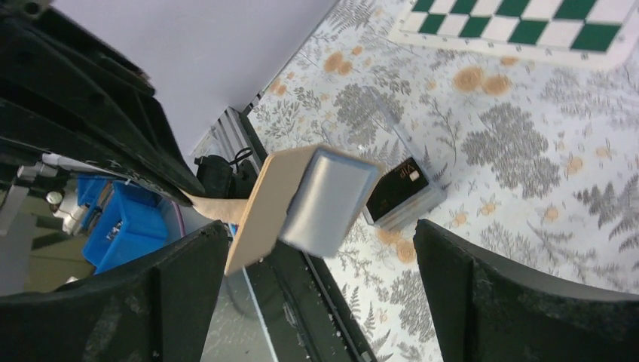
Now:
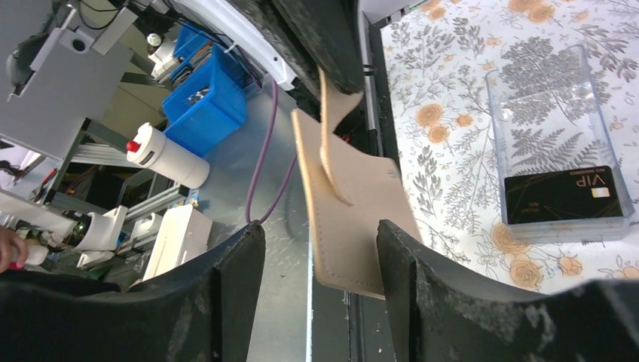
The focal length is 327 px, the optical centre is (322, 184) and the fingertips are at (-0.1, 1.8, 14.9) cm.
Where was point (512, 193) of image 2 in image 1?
[369, 200]
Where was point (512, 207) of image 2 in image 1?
[373, 211]
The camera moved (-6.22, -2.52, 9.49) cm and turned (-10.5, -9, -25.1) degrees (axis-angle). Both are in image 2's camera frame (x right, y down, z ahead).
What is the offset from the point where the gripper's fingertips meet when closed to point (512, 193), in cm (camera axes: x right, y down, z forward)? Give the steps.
In image 1: (369, 200)
Lens distortion: small
Without the rotation = (369, 200) rotated by (10.5, 9, 25.1) degrees = (423, 172)
Shift in x = 423 − 512 = -89 px
Pixels from centre = 423 − 322 = 101 px
Depth = (focal length × move right − pixels from centre × move ahead) ÷ shift = (327 × (-6.22) − 101 × 9.49) ÷ (-89) = (-2033.94 − 958.49) ÷ (-89) = -2992.43 ÷ (-89) = 33.6 cm
Right of the camera ≈ 19.7 cm
Down from the camera ≈ 0.9 cm
From the fingertips = (right, down, depth) − fingertips = (19.7, 0.9, 33.6) − (-0.1, 1.8, 14.9) = (19.8, -0.9, 18.7) cm
Is that point where the fingertips would close? no
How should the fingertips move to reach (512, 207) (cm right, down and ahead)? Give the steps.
In image 1: (373, 211)
Lens distortion: small
Without the rotation = (373, 211) rotated by (10.5, 9, 25.1) degrees = (422, 184)
Shift in x = 422 − 512 = -90 px
Pixels from centre = 422 − 322 = 100 px
Depth = (focal length × move right − pixels from centre × move ahead) ÷ shift = (327 × (-6.22) − 100 × 9.49) ÷ (-90) = (-2033.94 − 949) ÷ (-90) = -2982.94 ÷ (-90) = 33.1 cm
Right of the camera ≈ 19.4 cm
Down from the camera ≈ 2.3 cm
From the fingertips = (right, down, depth) − fingertips = (19.4, 2.3, 33.1) − (-0.1, 1.8, 14.9) = (19.5, 0.5, 18.2) cm
Is that point where the fingertips would close? no
